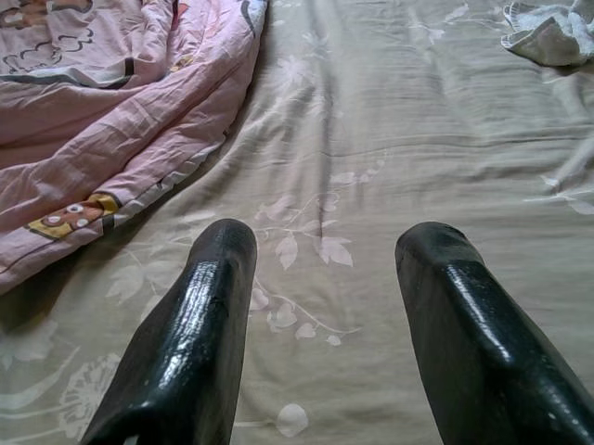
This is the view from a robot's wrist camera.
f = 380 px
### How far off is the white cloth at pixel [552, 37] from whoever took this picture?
The distance from the camera to the white cloth at pixel [552, 37] is 0.503 metres.

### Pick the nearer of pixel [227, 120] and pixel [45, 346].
Comparing pixel [227, 120] and pixel [45, 346], the smaller distance from the camera belongs to pixel [45, 346].

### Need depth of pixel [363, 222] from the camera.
Measured from the camera, pixel [363, 222] is 0.361 metres away.

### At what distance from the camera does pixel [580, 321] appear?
The image puts pixel [580, 321] at a depth of 0.282 metres.

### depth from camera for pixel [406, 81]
Looking through the camera, pixel [406, 81] is about 0.508 metres away.

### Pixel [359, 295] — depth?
The camera is separated from pixel [359, 295] by 0.310 metres.

